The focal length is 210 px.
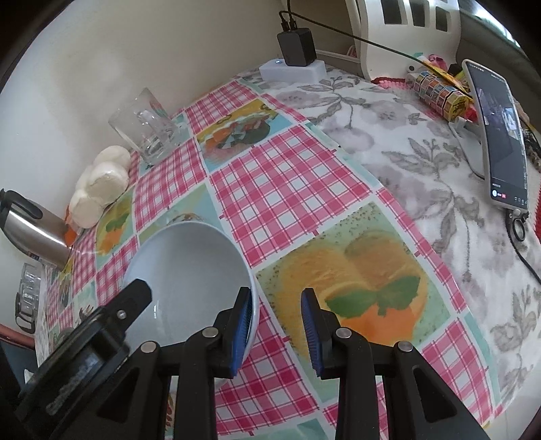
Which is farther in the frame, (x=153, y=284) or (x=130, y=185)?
(x=130, y=185)

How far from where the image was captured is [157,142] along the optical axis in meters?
0.267

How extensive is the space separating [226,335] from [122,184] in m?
0.342

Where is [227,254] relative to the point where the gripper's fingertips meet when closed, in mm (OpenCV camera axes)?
(-32, -26, 3)

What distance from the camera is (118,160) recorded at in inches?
10.70

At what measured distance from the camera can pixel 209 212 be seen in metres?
0.204

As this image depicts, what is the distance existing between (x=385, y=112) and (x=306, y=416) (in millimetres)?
321

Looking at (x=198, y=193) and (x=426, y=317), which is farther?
(x=198, y=193)

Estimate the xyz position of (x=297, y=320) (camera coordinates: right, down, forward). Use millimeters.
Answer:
(16, 58, 141)

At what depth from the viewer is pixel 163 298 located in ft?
0.483

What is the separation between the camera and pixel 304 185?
0.184 m

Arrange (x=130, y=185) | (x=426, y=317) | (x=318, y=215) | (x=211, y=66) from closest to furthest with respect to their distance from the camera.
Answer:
(x=426, y=317)
(x=318, y=215)
(x=130, y=185)
(x=211, y=66)

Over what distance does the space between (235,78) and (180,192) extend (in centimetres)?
31.1

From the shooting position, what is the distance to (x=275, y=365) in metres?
0.131

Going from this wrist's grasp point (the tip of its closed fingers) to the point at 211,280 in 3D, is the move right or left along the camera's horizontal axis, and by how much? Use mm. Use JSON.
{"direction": "left", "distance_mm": 47}

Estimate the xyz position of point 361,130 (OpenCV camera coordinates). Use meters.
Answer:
(0.097, -0.120, 0.194)

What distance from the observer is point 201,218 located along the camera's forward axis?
20.4 centimetres

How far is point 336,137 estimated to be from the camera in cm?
19.8

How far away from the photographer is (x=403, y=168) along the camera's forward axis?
16.2 cm

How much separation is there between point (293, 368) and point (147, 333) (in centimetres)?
11.6

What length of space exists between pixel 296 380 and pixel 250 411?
47 mm

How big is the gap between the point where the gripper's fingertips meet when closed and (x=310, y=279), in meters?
0.034

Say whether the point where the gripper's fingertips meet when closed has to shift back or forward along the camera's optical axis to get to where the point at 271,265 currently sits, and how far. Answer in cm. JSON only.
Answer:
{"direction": "forward", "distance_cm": 3.4}

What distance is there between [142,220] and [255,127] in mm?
193

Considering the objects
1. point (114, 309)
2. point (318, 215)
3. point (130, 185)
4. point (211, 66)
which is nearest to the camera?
point (114, 309)

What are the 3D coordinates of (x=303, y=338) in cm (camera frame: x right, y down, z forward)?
(2.1, 7.1, 13.4)

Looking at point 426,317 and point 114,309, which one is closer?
point 114,309
